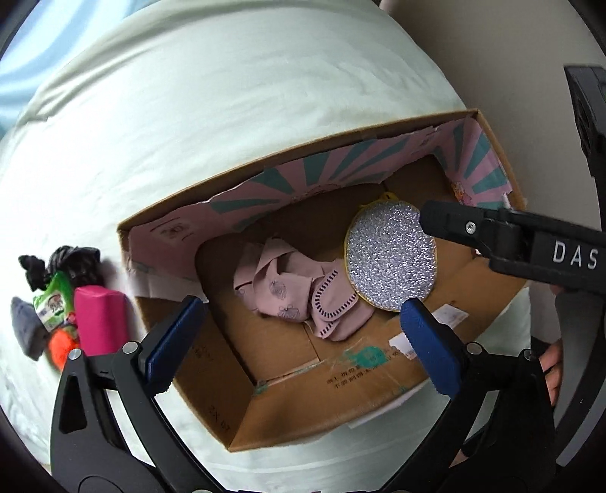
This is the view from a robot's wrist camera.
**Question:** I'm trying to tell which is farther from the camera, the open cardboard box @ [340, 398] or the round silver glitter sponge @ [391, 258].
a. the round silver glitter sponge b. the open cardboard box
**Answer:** a

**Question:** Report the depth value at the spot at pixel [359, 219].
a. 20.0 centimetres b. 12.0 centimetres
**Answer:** a

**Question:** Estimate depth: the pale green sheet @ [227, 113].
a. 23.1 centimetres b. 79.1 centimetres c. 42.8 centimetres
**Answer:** a

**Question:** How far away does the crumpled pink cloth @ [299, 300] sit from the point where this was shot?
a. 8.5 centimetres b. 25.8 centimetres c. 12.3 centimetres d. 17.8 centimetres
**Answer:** d

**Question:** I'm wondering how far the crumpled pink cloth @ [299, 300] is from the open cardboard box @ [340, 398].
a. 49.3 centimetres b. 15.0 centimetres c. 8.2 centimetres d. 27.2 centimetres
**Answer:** c

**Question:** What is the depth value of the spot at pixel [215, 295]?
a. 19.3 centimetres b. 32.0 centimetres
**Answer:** a

